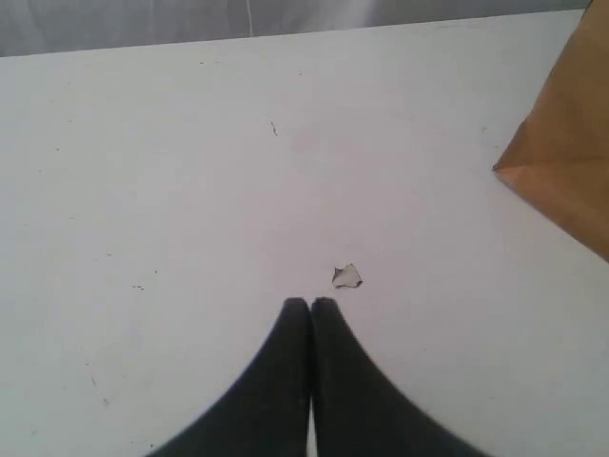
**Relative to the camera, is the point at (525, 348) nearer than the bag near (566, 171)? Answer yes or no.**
yes

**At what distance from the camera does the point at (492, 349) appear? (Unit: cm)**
I'd say 27.6 cm.

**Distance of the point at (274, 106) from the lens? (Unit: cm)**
It's roughly 52.2 cm from the lens.

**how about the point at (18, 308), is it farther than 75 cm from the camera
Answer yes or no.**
no

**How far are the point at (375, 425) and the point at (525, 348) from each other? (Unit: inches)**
9.8 in or so.

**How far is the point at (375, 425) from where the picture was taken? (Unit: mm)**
66 mm, roughly.

